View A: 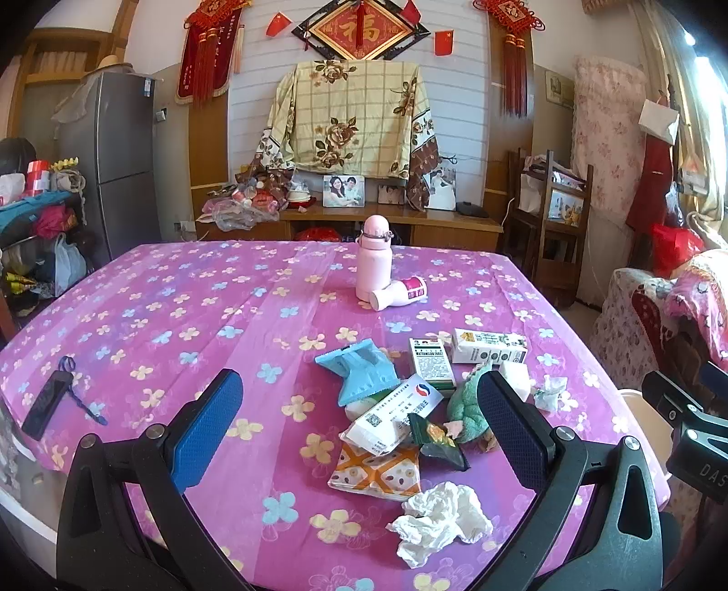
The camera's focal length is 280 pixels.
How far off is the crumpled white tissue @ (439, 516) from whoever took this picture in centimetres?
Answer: approx. 17.5 centimeters
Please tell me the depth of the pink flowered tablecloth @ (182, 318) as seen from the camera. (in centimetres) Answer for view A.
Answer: approx. 47.4 centimeters
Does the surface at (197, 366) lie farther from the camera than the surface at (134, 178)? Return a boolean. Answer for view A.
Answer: false
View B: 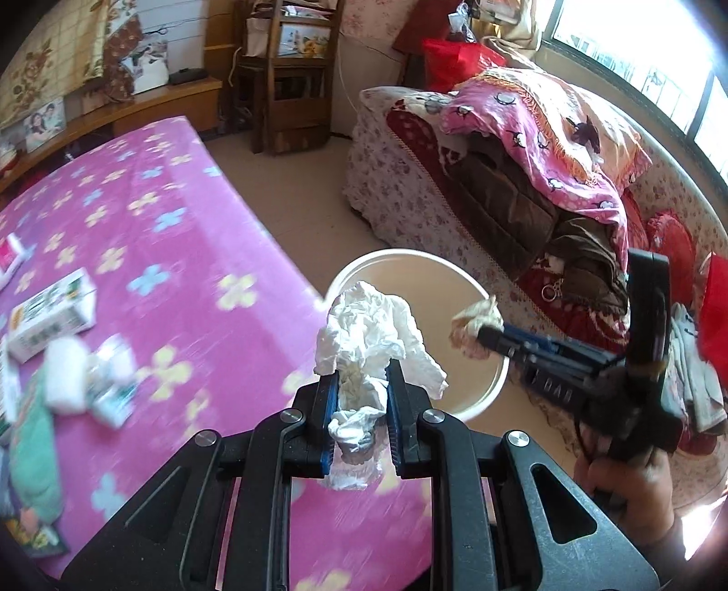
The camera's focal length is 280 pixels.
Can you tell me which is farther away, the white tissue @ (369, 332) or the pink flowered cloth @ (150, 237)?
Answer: the pink flowered cloth
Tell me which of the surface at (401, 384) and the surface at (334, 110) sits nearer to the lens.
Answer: the surface at (401, 384)
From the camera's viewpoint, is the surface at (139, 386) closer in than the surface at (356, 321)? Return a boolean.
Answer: false
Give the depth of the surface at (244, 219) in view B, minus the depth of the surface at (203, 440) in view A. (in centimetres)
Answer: 20.9 centimeters
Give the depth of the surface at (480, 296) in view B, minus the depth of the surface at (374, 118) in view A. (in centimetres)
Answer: -98.1 centimeters
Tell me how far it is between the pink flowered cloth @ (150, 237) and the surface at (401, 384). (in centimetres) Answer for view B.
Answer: approx. 29.8 centimeters
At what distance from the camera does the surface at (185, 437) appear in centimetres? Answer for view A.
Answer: approx. 6.4 centimeters
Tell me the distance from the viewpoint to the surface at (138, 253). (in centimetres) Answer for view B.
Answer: approx. 22.3 centimeters
